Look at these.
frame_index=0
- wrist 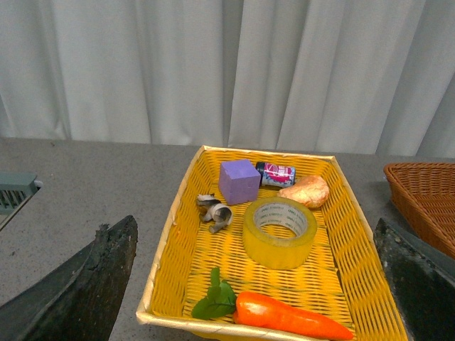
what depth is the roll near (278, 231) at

48.0 cm.

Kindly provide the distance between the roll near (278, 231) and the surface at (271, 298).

15.5 cm.

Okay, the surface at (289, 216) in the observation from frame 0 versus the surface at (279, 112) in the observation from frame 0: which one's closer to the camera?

The surface at (289, 216) in the observation from frame 0.

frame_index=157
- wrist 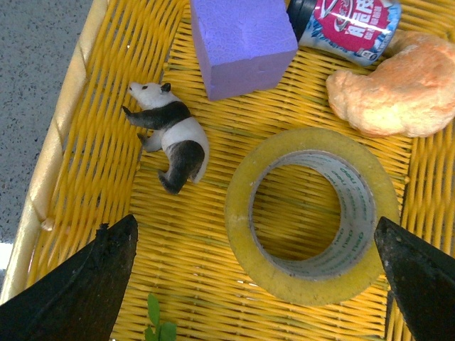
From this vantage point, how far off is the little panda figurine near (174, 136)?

19.2 cm.

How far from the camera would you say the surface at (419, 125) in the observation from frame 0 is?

70.4 cm.

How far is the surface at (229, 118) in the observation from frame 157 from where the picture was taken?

22.9 cm.

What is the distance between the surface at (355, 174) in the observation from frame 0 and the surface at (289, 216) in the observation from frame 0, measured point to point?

27.7 cm.

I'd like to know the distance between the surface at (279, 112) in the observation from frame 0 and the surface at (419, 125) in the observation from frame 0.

35.8 cm.

